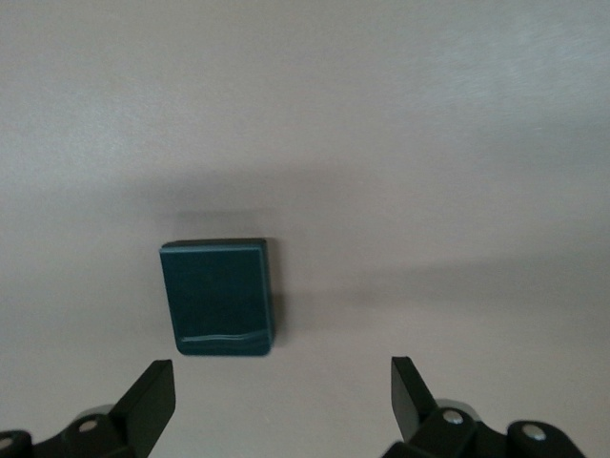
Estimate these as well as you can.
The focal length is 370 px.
The phone is roughly 0.071 m across.
The estimated depth of the phone from the camera is 0.243 m.
